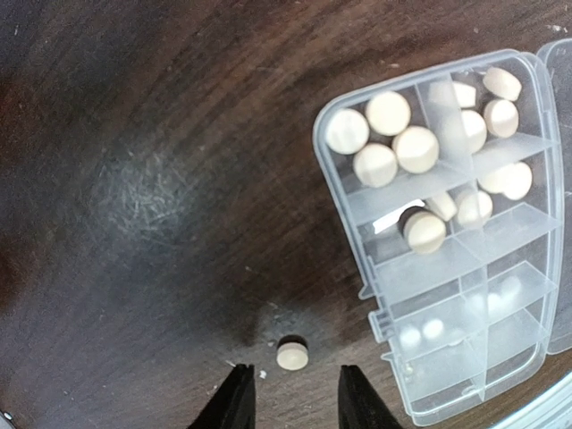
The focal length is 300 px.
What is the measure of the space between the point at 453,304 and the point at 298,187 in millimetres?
69

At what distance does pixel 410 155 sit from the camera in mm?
74

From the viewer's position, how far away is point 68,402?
130 millimetres

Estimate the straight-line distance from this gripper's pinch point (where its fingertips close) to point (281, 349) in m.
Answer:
0.014

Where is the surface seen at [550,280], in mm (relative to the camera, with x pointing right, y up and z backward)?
(95, -21, -82)

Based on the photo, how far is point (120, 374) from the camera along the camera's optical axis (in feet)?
0.374

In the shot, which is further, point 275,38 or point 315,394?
point 315,394

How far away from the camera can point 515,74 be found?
64 mm

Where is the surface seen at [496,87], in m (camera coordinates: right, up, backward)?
(0.057, 0.039, -0.066)

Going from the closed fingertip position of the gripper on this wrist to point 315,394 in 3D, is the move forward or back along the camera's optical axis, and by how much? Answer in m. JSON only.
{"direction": "forward", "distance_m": 0.022}

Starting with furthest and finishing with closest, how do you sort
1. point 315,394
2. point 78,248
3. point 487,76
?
point 315,394 → point 78,248 → point 487,76

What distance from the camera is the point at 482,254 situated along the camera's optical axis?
7.6 cm

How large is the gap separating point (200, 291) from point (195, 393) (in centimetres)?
6.0

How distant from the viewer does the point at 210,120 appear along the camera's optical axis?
7.5 centimetres

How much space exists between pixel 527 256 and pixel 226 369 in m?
0.124

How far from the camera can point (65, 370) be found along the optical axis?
0.117 meters

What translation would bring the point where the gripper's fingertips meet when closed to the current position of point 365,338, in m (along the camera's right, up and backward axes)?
(0.025, 0.011, -0.010)

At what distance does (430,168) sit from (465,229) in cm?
2.2

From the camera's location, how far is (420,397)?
0.090 m

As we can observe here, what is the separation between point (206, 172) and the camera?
0.081 m

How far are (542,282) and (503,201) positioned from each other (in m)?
0.038

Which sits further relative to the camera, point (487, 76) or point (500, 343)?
point (500, 343)

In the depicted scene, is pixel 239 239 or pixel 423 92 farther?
pixel 239 239

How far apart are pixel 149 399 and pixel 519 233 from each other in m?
0.171

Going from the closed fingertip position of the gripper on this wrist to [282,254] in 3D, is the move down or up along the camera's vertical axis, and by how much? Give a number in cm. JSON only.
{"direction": "up", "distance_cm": 4.4}

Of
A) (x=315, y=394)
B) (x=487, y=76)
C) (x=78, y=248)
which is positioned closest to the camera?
(x=487, y=76)

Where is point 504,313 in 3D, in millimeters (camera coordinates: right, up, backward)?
(75, -32, -86)
